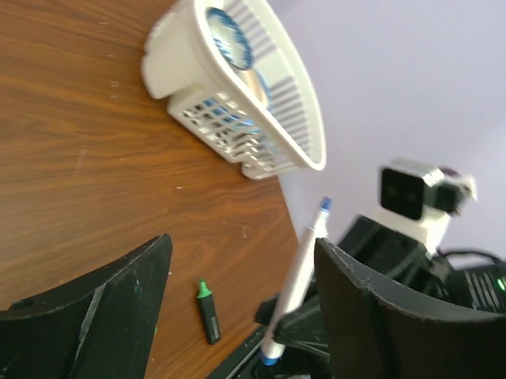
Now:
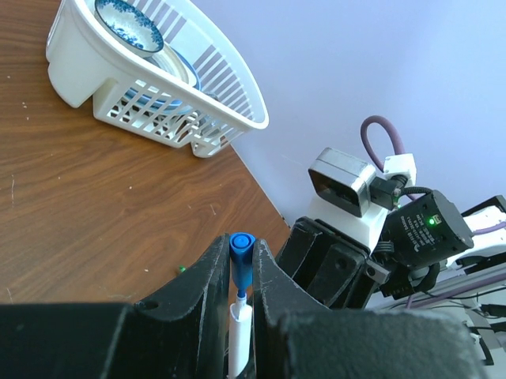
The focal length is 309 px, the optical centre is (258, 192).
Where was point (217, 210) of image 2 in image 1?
[247, 233]
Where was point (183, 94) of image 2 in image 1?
[258, 116]
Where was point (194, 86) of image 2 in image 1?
[264, 110]
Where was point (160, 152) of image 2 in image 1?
[214, 162]
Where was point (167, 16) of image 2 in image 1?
[259, 39]
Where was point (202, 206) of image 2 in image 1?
[236, 225]
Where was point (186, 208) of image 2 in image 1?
[221, 223]
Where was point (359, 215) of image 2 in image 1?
moved
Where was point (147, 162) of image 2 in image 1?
[200, 167]
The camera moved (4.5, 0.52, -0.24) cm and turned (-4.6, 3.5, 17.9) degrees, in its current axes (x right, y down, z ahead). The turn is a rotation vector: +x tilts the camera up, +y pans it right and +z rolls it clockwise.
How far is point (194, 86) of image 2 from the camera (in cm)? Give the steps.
In image 1: (264, 110)
Lens distortion: small
With the camera's turn undone = (264, 110) rotated by (4.6, -3.5, -17.9) degrees = (215, 88)
Disparity in x = 215 − 194 = 21 px
Pixels from centre = 215 − 258 = -43 px
Depth = (focal length × move right − pixels from centre × move ahead) / disparity = (309 × 4.5 − (-43) × (-0.24)) / 21 = (1390.5 − 10.32) / 21 = 1380.18 / 21 = 65.7 cm
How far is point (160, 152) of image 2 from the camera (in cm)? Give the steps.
In image 1: (214, 162)
Lens distortion: small
With the camera's turn undone = (214, 162) rotated by (4.6, -3.5, -17.9) degrees = (183, 155)
Disparity in x = 183 − 160 = 23 px
Pixels from centre = 183 − 258 = -75 px
Depth = (focal length × move right − pixels from centre × move ahead) / disparity = (309 × 4.5 − (-75) × (-0.24)) / 23 = (1390.5 − 18) / 23 = 1372.5 / 23 = 59.7 cm
